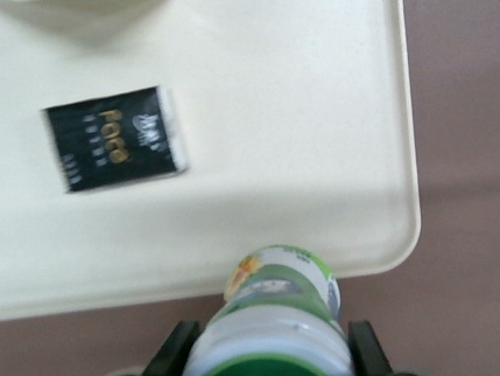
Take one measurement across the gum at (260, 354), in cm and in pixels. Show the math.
Physical size ≈ 4.4 cm
Edges: (190, 354), (350, 354)
Apparent size = 350 − 190 = 160 px
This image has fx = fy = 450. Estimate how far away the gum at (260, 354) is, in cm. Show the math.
Distance = focal length × physical size / apparent size = 450 × 4.4 / 160 = 12.4 cm
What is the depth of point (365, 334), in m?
0.14
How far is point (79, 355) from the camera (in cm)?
33.3
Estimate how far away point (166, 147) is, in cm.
27.6
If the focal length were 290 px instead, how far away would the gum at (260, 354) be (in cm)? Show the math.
Distance = focal length × physical size / apparent size = 290 × 4.4 / 160 = 8.0 cm
